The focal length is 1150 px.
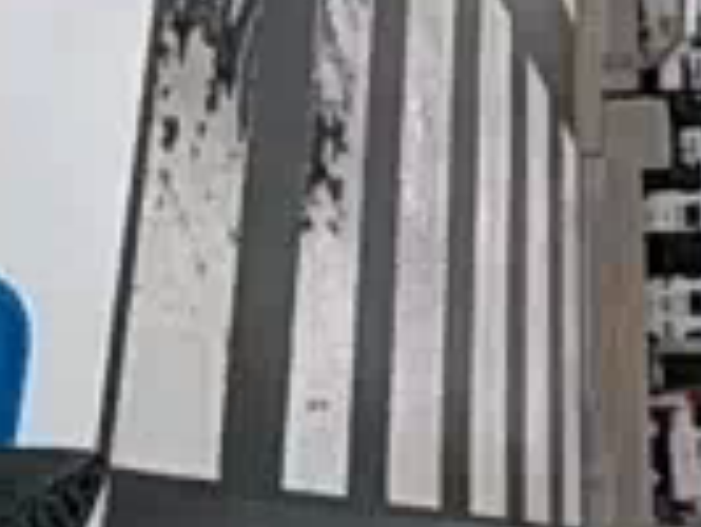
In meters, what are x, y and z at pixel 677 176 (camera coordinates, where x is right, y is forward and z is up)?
(2.839, 9.658, 0.745)

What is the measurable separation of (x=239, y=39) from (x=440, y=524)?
1.966 meters

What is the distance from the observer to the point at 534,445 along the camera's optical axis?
5401 millimetres

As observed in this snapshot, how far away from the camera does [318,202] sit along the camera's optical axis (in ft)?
9.825

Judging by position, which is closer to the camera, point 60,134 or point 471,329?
point 60,134

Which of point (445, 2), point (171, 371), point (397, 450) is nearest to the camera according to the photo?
point (171, 371)

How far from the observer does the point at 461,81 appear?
4.369 metres

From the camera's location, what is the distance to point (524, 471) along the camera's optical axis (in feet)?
16.819

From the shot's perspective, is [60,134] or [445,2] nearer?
[60,134]

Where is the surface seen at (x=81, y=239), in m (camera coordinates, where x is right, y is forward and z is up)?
(-0.142, 0.648, 0.015)

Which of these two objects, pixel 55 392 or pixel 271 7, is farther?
pixel 271 7

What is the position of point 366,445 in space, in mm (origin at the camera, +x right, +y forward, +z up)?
(56, 3258, -495)

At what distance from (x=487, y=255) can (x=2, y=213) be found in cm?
412.0

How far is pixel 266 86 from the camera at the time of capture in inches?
106.60

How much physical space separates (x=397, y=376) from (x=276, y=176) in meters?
1.016

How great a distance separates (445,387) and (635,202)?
12.819 feet

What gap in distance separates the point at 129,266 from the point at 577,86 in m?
5.274

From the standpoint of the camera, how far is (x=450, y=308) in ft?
13.471

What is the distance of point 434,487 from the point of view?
3.853m

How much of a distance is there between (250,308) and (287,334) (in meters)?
0.207

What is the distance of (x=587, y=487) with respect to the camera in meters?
6.844

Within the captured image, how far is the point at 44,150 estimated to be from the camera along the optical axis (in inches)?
24.25

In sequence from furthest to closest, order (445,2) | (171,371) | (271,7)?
(445,2)
(271,7)
(171,371)
